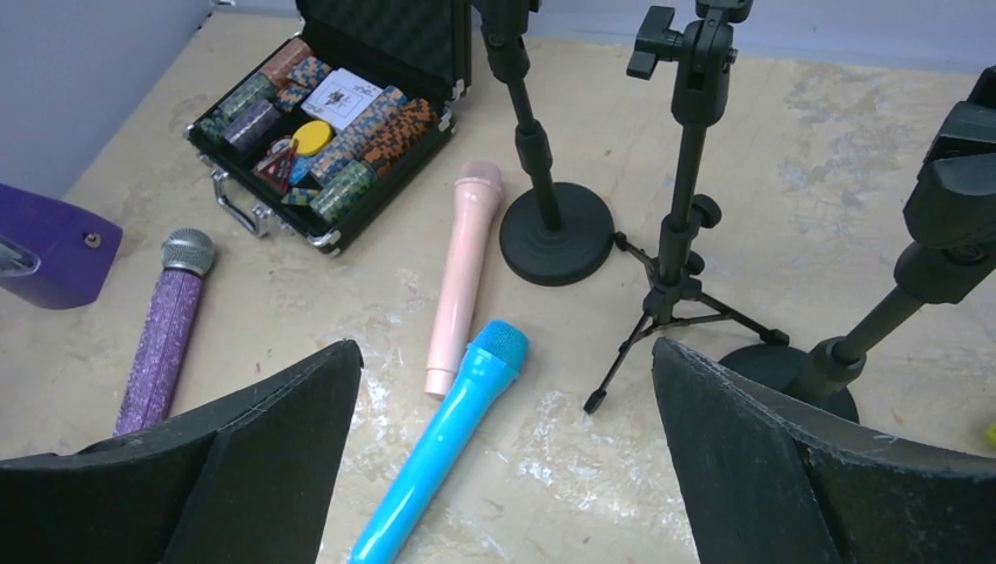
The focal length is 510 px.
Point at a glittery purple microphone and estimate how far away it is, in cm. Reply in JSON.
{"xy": [188, 247], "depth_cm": 53.7}
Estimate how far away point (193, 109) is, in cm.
71.2
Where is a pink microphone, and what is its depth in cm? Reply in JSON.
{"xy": [478, 185], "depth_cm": 48.8}
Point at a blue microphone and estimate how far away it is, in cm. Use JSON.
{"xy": [499, 347], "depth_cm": 41.1}
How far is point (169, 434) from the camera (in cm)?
7.9
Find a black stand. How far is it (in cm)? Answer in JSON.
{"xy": [554, 237], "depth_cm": 47.6}
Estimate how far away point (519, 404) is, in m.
0.433
